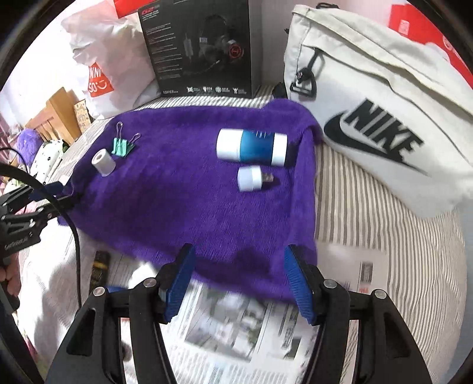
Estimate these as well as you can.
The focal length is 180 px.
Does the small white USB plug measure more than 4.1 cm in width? nope
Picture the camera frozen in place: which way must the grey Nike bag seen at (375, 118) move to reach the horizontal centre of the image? left
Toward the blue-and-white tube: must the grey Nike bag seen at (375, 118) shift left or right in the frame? left
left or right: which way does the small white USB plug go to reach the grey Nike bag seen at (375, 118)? right
